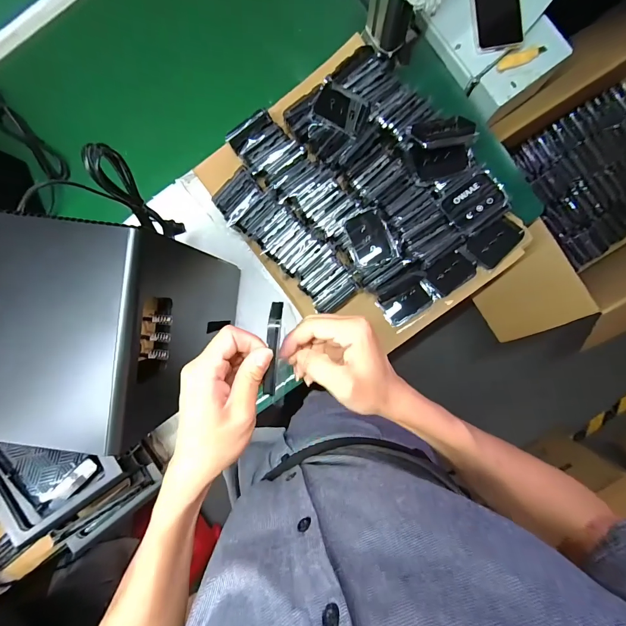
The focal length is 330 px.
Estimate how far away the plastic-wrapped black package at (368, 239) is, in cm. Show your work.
Endpoints: (365, 211), (382, 264)
Physical size: about 9.2 cm
Apparent size = sqrt((382 - 365)^2 + (264 - 211)^2) = 56 px
Distance from the camera = focal length * physical size / apparent size = 330 * 9.2 / 56 = 54.2 cm
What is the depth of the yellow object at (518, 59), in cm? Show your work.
Endpoints: (497, 64), (546, 50)
Physical size: about 9.0 cm
Apparent size = sqrt((546 - 497)^2 + (64 - 50)^2) = 51 px
Distance from the camera = focal length * physical size / apparent size = 330 * 9.0 / 51 = 58.2 cm
